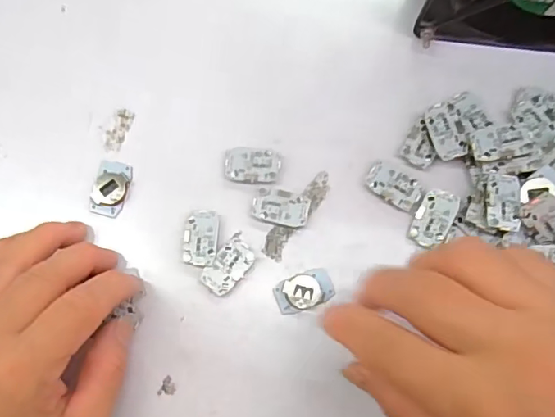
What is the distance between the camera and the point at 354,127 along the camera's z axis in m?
0.29

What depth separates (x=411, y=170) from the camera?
279 millimetres

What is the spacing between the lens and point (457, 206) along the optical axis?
267 mm

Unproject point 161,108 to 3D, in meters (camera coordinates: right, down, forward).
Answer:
(-0.067, -0.055, 0.291)

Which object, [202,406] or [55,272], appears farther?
[202,406]

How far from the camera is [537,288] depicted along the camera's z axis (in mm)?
181

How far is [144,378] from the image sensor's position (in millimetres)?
251

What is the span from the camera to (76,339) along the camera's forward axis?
208mm

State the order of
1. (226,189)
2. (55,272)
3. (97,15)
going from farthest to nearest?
(97,15) → (226,189) → (55,272)

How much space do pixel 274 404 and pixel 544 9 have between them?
238mm

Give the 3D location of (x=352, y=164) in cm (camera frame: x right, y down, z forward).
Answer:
(4.0, -2.2, 28.1)

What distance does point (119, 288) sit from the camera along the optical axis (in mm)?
232

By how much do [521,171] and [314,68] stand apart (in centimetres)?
12.4

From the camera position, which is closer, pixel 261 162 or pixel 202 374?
pixel 202 374

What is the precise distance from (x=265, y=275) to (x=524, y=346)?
0.442ft

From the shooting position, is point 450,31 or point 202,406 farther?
point 450,31

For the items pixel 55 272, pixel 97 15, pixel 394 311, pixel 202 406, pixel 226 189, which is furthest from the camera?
pixel 97 15

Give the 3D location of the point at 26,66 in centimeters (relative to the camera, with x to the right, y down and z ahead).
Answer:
(-14.7, -8.1, 29.7)

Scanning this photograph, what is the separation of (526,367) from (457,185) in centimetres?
13.2

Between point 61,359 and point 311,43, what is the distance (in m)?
0.22

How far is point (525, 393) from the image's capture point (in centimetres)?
15.8

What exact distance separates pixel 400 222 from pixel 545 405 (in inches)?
5.09

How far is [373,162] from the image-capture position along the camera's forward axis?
279 mm
